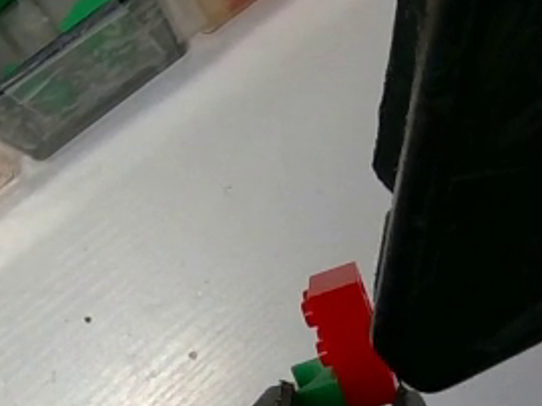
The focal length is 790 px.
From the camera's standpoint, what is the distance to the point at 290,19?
0.320m

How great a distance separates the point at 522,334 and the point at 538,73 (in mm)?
32

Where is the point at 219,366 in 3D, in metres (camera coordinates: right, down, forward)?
(-0.019, 0.061, 0.294)

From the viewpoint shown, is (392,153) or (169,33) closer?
(392,153)

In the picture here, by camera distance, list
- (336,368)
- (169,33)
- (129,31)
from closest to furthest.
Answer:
1. (336,368)
2. (129,31)
3. (169,33)

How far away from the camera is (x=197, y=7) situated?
29.5cm

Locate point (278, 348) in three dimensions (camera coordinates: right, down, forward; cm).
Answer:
(0.3, 5.5, 29.3)

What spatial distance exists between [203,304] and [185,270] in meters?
0.015

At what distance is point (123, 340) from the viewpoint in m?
0.300

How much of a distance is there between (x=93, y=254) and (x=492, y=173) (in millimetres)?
242

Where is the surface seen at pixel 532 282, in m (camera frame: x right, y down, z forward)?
(0.031, 0.009, 0.090)

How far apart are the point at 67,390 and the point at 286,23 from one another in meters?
0.164

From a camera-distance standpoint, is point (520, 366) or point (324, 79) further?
point (324, 79)

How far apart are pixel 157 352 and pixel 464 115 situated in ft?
0.766

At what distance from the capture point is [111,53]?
0.281 metres

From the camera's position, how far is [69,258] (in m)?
0.309

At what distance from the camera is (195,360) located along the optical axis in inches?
11.64

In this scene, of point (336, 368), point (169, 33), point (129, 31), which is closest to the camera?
point (336, 368)

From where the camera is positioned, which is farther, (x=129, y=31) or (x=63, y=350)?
(x=63, y=350)

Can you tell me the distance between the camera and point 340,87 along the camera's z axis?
31.2 centimetres

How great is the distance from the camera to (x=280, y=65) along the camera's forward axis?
1.039 feet

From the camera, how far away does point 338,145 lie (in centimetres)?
30.7

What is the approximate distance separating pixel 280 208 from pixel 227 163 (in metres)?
0.026
